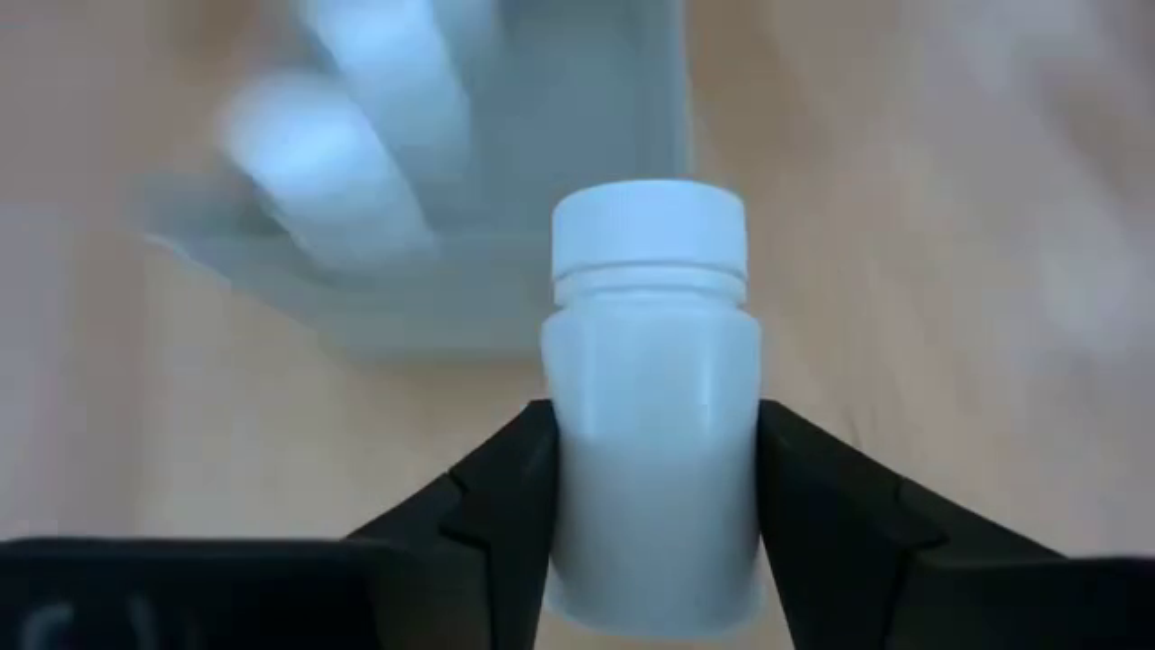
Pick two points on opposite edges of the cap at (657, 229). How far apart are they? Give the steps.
Actual size ≈ 3.4 cm
Edges: (552, 231), (743, 229)
Size in the image = √((743 - 552)² + (231 - 229)²) = 191 px
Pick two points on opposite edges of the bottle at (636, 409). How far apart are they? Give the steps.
Actual size ≈ 3.4 cm
Edges: (557, 410), (757, 409)
Size in the image = √((757 - 557)² + (410 - 409)²) = 200 px
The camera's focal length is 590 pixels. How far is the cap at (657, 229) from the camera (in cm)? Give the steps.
Distance from the camera = focal length · actual size / size in the image = 590 · 3.4 / 191 = 10.5 cm
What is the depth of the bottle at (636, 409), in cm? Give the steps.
Distance from the camera = focal length · actual size / size in the image = 590 · 3.4 / 200 = 10.0 cm
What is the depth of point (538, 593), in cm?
9.4
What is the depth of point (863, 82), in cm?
26.2
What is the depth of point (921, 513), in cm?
6.4
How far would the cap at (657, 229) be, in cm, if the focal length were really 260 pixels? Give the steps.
Distance from the camera = focal length · actual size / size in the image = 260 · 3.4 / 191 = 4.6 cm
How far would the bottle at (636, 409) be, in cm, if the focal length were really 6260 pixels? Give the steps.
Distance from the camera = focal length · actual size / size in the image = 6260 · 3.4 / 200 = 106.4 cm
